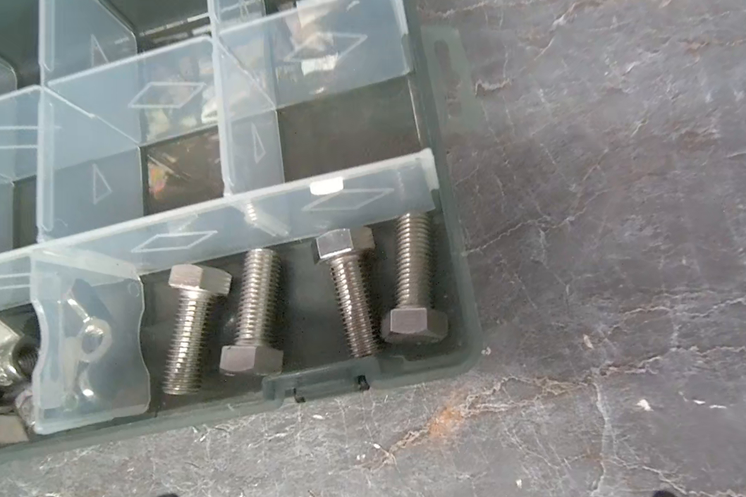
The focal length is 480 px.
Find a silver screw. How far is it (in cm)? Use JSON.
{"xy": [415, 324], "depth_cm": 18.0}
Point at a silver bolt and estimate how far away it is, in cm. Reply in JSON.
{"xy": [204, 283], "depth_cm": 19.9}
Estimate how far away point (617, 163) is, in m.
0.205
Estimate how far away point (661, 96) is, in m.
0.208
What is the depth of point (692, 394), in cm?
18.3
